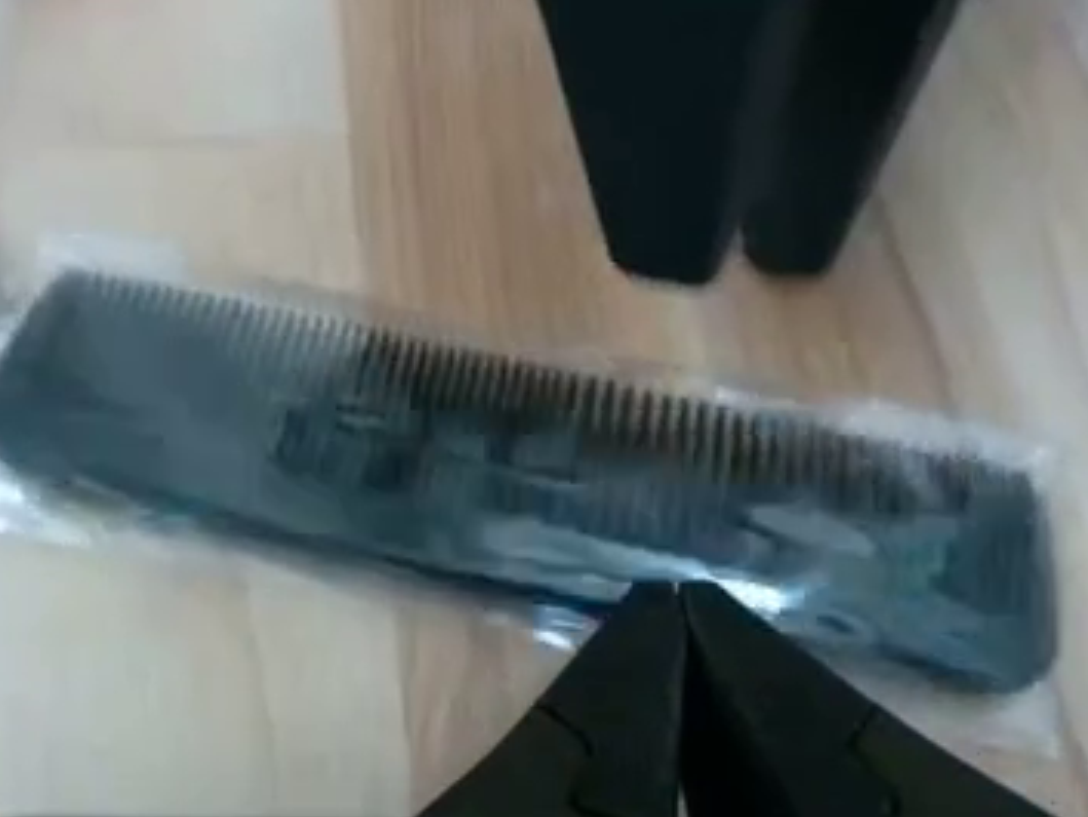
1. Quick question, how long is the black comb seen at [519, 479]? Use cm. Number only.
12.8
